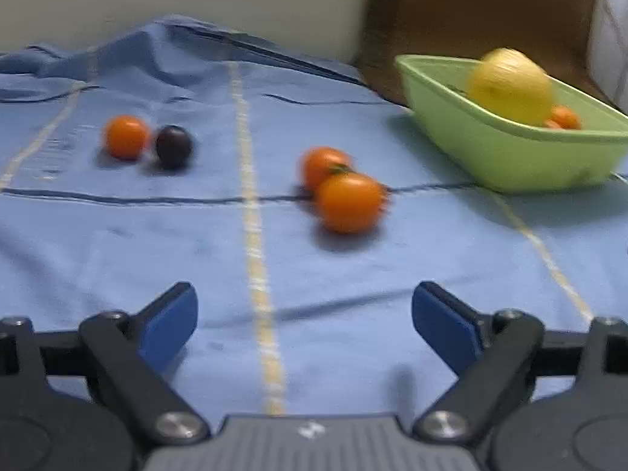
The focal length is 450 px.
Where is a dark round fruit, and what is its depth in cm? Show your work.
Position in the image: (173, 144)
Opposite edges: (174, 125), (174, 169)
Size in pixels = 169 - 125 = 44 px
Actual size ≈ 2.7 cm
Distance from the camera = focal length * actual size / size in pixels = 450 * 2.7 / 44 = 27.6 cm
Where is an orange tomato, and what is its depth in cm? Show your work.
Position in the image: (352, 199)
Opposite edges: (316, 192), (381, 213)
Size in pixels = sqrt((381 - 316)^2 + (213 - 192)^2) = 68 px
Actual size ≈ 3.4 cm
Distance from the camera = focal length * actual size / size in pixels = 450 * 3.4 / 68 = 22.5 cm
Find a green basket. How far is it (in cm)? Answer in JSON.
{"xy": [510, 155], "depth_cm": 26.2}
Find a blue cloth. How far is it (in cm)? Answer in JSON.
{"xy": [83, 232], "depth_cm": 20.6}
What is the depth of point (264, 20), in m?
0.478
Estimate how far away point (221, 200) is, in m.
0.247
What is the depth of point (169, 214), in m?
0.229
